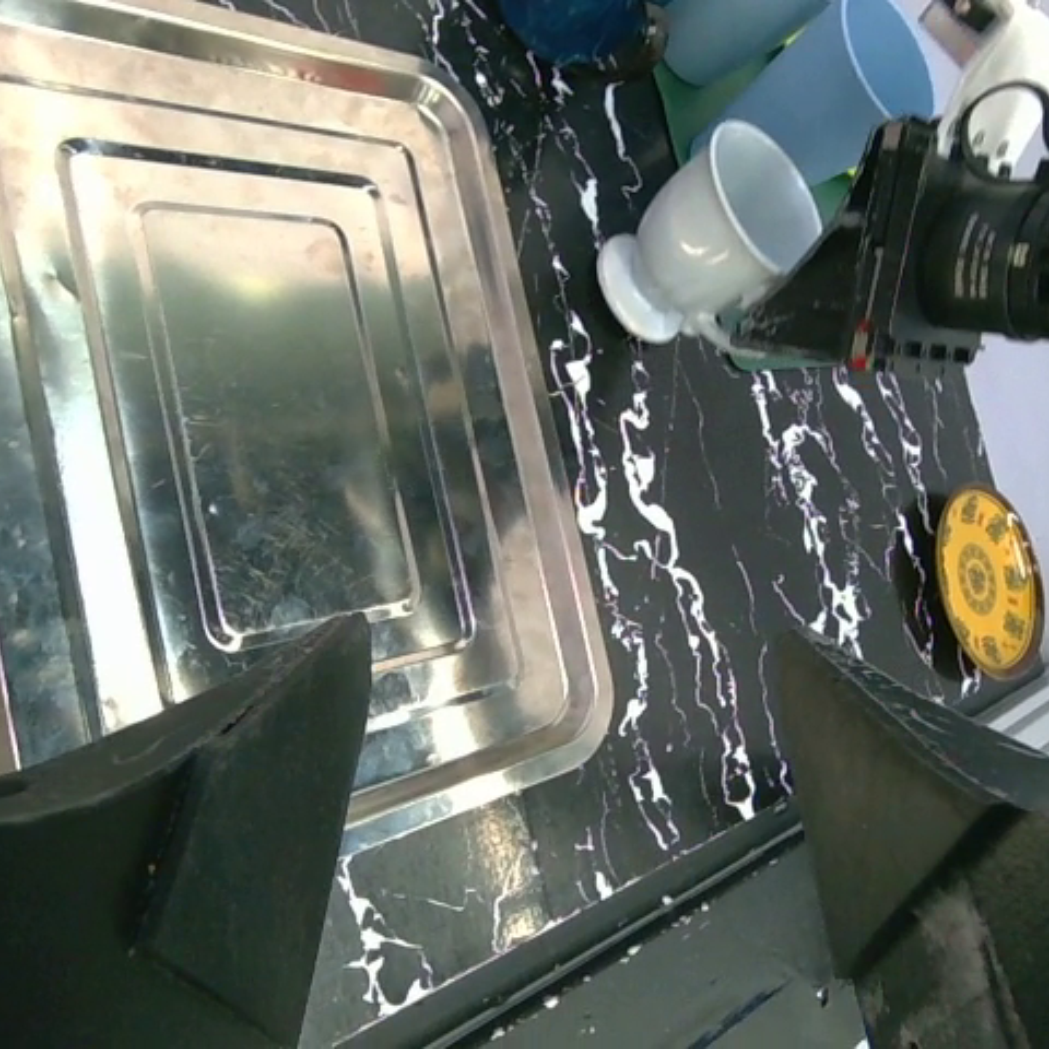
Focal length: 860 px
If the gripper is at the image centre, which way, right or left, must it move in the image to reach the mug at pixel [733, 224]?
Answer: right
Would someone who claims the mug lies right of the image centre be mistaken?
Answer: no
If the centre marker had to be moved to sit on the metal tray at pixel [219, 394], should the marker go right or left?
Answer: left
